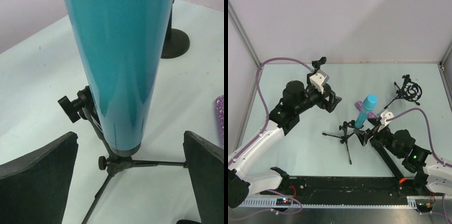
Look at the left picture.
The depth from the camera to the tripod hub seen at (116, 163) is 305 mm.
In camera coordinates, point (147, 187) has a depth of 309 mm.
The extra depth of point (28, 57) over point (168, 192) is 295 mm.
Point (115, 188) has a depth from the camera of 319 mm.
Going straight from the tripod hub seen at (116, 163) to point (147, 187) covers 64 mm.
